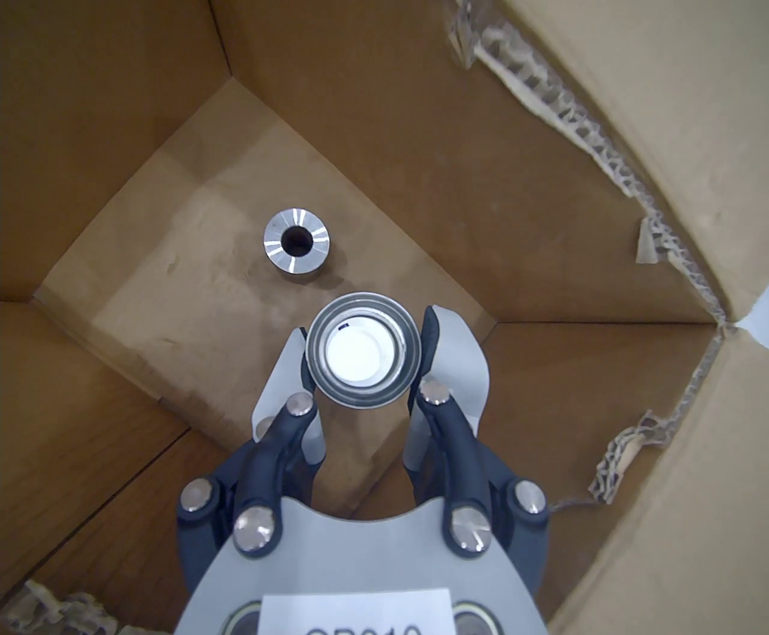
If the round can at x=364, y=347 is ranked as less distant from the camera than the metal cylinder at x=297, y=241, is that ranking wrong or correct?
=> correct
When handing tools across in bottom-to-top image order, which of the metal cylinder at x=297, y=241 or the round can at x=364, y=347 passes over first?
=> the round can
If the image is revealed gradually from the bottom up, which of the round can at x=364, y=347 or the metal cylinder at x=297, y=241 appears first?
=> the round can
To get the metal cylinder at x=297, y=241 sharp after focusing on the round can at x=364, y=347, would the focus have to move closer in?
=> no
